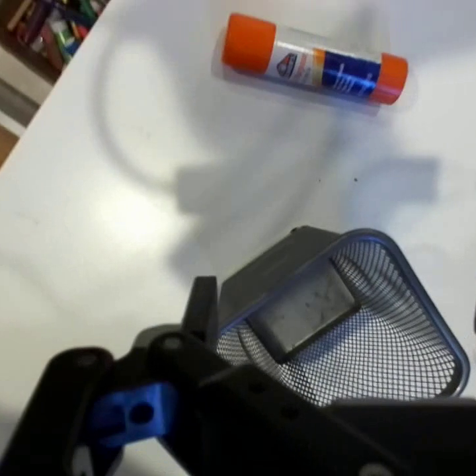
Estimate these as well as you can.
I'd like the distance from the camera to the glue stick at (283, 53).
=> 10.5 in.
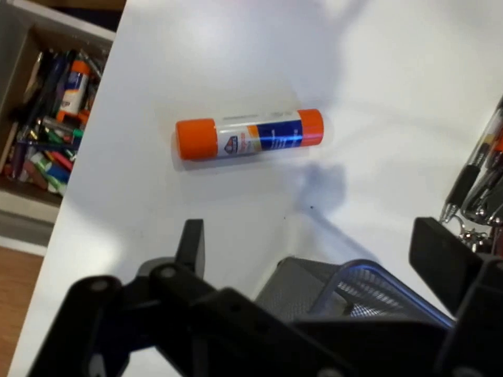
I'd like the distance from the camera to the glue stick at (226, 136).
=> 10.4 in.
